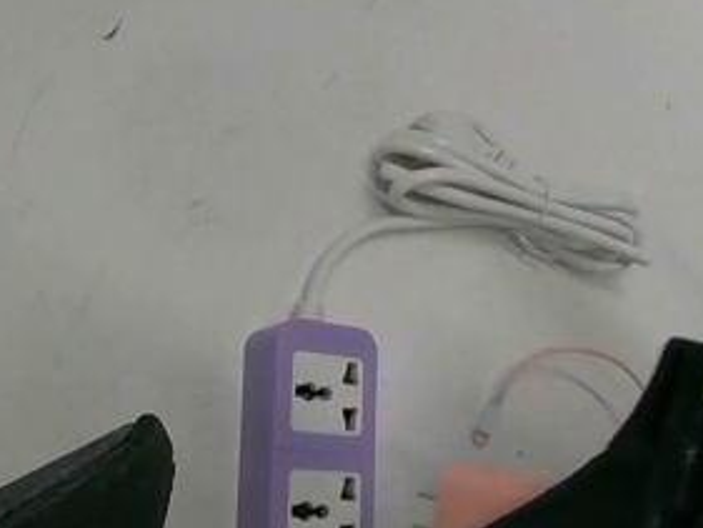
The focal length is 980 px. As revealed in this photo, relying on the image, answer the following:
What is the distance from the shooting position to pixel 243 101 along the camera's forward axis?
0.467 m

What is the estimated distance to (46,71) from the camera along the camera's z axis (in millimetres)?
423

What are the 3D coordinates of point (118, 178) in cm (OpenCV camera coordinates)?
(-9.5, -3.4, 42.7)

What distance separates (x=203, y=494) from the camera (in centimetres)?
41.2

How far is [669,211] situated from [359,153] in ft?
0.752

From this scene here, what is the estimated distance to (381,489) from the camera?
45.4 cm

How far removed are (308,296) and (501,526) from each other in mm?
167

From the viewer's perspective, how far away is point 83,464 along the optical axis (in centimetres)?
12.8

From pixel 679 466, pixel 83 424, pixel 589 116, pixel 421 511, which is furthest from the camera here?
pixel 589 116

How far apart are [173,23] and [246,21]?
1.45 inches

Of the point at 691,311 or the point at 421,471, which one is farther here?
the point at 691,311

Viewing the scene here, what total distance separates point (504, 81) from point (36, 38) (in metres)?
0.252

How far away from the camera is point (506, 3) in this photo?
57.3cm

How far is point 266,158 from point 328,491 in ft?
0.515

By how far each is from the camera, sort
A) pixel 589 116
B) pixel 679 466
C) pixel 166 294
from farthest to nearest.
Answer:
1. pixel 589 116
2. pixel 166 294
3. pixel 679 466

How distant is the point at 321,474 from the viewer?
407mm

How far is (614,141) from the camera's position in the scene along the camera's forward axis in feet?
1.958

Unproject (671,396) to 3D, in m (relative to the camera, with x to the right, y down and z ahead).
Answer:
(0.094, 0.039, 0.276)

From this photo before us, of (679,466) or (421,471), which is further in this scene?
(421,471)

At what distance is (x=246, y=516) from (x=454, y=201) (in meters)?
0.186

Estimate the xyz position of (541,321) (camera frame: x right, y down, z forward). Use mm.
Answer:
(105, 32, 530)

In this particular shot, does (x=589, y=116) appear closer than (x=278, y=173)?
No

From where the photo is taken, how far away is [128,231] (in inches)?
16.68
